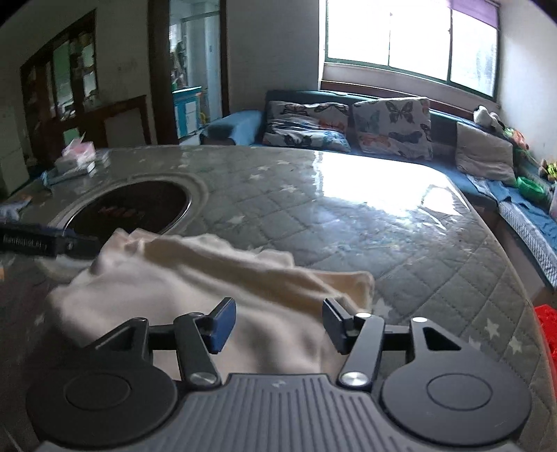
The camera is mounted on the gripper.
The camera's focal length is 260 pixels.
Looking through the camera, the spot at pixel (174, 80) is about 3.09 metres away.
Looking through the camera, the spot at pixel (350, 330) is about 0.09 metres away.
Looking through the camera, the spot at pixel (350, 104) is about 1.74 metres away.
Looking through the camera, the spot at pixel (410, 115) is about 1.58 metres away.
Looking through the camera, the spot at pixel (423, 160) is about 1.64 metres away.
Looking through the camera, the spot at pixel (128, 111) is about 2.12 metres away.
